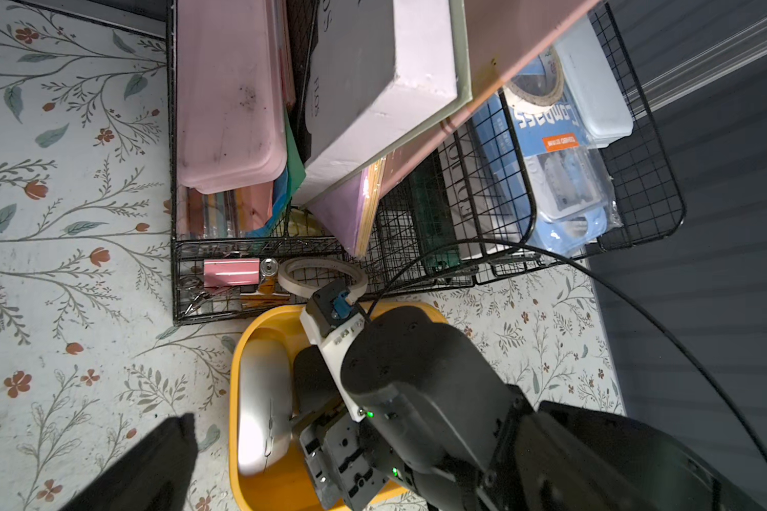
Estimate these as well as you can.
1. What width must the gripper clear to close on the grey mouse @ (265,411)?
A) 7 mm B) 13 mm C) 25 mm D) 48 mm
D)
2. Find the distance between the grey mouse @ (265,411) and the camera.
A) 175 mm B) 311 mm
B)
